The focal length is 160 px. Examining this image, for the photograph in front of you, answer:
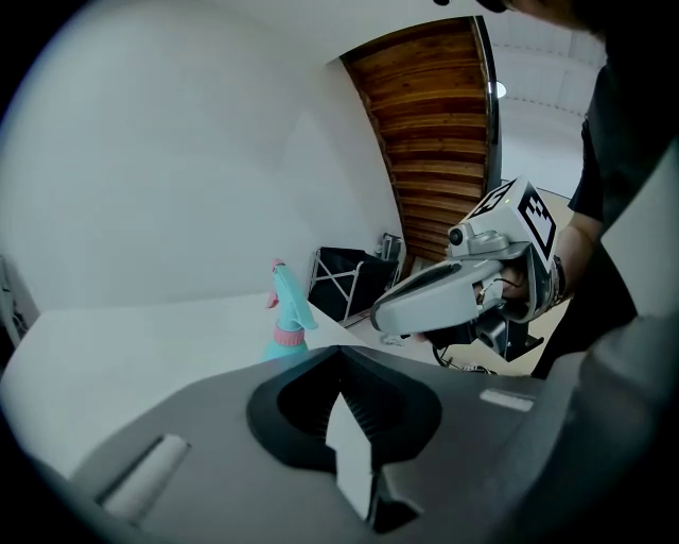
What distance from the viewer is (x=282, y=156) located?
0.99 meters

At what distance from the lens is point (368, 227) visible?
2.04 metres

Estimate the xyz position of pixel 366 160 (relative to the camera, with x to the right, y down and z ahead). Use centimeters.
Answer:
(30.5, -119.3, 162.1)

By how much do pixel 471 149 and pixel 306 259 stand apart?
1.99 meters

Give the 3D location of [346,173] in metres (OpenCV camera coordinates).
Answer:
(0.067, -0.924, 1.477)

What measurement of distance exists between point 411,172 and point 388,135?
1.805 ft

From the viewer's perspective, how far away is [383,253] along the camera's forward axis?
2.21m

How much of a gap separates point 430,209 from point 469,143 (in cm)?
119.2

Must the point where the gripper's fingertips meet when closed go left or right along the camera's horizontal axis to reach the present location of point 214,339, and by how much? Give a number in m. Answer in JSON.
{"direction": "left", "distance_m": 0.261}

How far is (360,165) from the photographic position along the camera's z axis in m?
1.57

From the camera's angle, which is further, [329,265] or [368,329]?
[368,329]

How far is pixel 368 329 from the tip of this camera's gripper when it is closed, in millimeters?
1785

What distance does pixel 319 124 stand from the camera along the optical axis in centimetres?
107.8

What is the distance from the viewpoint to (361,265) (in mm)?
1186

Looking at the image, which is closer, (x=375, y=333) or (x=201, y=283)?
(x=201, y=283)

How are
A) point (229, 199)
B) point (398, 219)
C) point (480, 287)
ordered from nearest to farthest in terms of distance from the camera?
point (480, 287), point (229, 199), point (398, 219)

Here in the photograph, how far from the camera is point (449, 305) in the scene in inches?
3.85

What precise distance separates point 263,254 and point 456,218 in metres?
2.52

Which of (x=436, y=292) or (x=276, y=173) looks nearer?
(x=436, y=292)

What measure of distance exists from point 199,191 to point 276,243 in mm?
644

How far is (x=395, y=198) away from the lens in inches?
91.09

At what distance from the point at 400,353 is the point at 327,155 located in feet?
6.50

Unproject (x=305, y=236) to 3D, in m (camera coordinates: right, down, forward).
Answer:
(-0.305, -0.260, 1.380)

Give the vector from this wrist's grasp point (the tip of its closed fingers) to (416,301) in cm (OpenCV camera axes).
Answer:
(4.7, -2.8, -0.3)

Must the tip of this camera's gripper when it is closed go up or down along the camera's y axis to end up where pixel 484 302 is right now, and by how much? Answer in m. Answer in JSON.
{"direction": "up", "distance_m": 0.027}

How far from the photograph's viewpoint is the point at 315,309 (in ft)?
1.54

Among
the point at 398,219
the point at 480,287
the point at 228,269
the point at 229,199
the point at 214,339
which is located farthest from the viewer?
the point at 398,219
